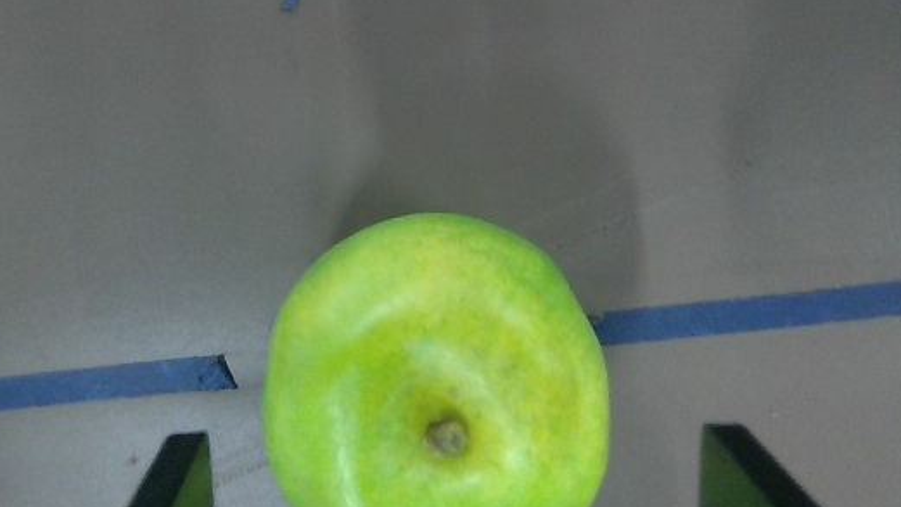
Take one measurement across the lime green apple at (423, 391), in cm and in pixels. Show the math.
Real span ≈ 7.9 cm
Edges: (265, 391), (607, 391)
Apparent span = 607 - 265 = 342 px
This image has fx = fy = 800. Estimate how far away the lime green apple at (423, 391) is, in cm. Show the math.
Distance = focal length · real span / apparent span = 800 · 7.9 / 342 = 18.5 cm
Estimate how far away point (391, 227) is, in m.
0.19
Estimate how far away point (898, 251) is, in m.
0.22
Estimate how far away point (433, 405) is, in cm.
17.3
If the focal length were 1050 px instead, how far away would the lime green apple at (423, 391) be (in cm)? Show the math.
Distance = focal length · real span / apparent span = 1050 · 7.9 / 342 = 24.3 cm
